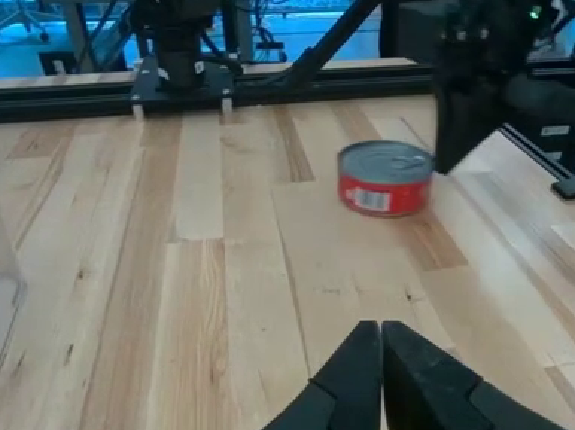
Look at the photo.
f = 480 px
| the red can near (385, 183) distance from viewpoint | 39.1 cm |
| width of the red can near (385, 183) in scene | 7.7 cm |
